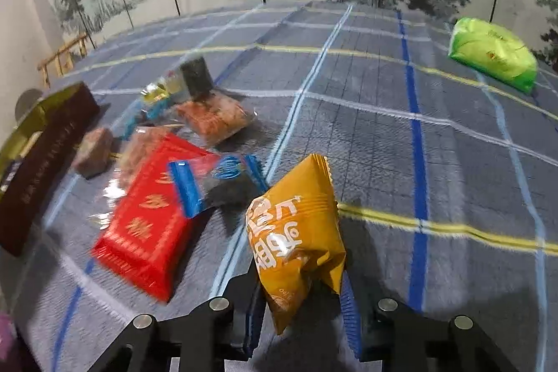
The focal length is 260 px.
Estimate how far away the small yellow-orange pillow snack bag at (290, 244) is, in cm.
10.4
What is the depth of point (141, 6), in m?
1.016
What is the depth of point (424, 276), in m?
0.127
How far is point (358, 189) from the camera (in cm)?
16.5
